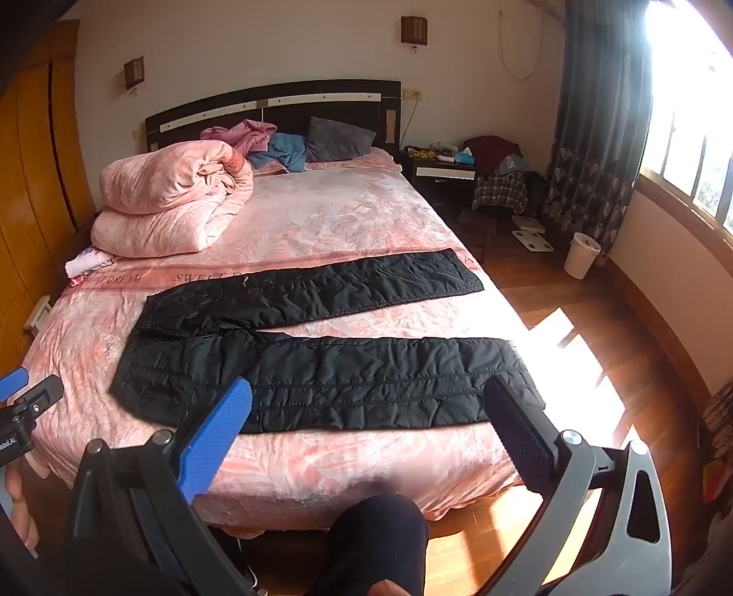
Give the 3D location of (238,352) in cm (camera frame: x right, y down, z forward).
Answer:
(-27.4, 10.8, 55.0)

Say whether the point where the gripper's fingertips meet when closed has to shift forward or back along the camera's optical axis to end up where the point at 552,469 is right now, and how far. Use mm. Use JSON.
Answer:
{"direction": "back", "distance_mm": 67}

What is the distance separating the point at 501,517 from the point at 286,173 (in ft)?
6.251

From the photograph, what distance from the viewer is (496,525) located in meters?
0.598

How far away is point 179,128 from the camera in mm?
1440

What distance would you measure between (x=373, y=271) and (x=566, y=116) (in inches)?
94.48

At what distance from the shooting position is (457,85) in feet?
5.356

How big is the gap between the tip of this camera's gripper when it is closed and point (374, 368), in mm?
419

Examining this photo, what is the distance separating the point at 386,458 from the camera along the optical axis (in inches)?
15.61

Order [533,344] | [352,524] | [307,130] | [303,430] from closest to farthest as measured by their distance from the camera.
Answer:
1. [352,524]
2. [303,430]
3. [533,344]
4. [307,130]

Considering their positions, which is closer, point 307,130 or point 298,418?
point 298,418

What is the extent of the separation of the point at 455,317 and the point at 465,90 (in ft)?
6.750

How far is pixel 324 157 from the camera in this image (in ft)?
5.127

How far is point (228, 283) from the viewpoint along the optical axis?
0.706 metres

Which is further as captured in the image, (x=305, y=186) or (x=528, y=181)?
(x=528, y=181)

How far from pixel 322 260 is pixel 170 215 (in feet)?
1.954

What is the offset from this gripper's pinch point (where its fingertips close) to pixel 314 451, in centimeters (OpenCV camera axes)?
(-8.8, 20.5, 27.4)

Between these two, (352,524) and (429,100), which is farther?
(429,100)

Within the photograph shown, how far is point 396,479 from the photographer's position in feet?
1.275

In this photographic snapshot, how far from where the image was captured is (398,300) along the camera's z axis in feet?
2.259

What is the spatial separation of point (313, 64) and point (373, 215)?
1.432m

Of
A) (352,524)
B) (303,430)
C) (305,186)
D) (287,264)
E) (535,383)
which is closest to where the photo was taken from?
(352,524)

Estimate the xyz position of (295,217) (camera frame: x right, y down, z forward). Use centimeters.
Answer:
(-27.8, -32.2, 103.0)

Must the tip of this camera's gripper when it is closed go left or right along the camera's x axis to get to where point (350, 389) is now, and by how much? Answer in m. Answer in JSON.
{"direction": "left", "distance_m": 0.033}

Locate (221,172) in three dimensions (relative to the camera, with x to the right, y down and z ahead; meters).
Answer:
(-0.599, -0.529, 0.953)

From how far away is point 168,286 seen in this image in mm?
711

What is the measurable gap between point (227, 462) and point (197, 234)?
76.2 centimetres
